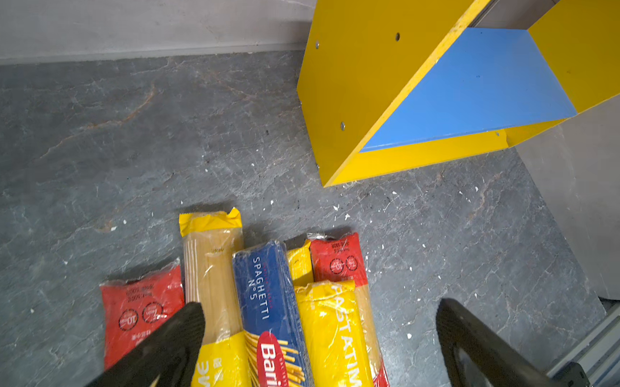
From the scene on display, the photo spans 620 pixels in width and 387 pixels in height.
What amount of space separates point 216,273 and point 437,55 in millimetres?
328

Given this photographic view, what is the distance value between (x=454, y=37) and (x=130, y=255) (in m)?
0.427

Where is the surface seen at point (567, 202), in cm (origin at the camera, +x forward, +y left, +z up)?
(55.6, -62.7, -2.2)

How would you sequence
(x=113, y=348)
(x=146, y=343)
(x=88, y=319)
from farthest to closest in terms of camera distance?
1. (x=88, y=319)
2. (x=113, y=348)
3. (x=146, y=343)

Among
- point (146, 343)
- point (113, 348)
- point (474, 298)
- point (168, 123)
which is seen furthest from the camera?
point (474, 298)

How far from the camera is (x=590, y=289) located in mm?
504

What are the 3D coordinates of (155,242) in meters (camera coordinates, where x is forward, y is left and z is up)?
(0.355, 0.216, -0.064)

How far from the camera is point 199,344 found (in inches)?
3.90

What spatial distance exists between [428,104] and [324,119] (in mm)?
158

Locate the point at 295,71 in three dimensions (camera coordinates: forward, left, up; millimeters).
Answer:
(488, 30, 237)

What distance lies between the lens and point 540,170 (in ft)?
1.939

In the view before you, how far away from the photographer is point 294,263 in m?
0.360

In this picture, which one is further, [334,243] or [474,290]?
[474,290]

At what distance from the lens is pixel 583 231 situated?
54.2 centimetres

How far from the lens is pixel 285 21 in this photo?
47.7 cm

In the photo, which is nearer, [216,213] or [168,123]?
[216,213]

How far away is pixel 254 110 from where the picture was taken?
44.3 cm

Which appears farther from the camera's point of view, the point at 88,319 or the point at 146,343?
the point at 88,319

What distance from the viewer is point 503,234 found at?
1.618ft

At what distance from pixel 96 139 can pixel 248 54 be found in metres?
0.286

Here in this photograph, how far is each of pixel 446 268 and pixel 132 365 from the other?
48.8cm

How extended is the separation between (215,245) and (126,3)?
37.5 cm

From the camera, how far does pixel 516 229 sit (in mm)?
504
